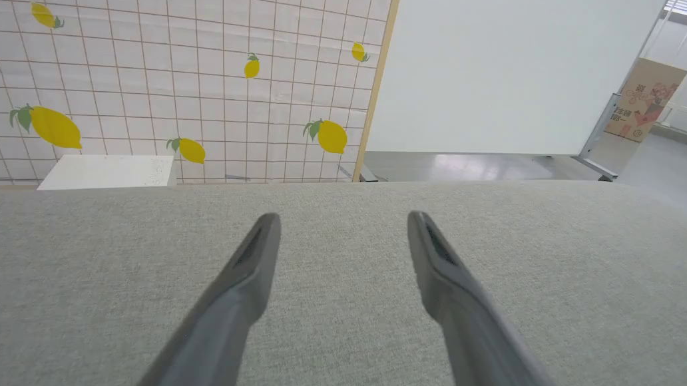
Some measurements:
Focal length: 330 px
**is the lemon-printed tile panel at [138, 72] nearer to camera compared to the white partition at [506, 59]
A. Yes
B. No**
A

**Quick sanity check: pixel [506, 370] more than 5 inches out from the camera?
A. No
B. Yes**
A

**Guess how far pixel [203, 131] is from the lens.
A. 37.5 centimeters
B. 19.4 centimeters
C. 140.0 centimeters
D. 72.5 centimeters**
D

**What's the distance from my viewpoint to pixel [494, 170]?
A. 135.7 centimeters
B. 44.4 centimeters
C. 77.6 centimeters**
A

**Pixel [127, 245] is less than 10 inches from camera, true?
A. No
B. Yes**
B

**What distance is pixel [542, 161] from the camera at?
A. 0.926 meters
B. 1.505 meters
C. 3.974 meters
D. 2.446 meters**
B

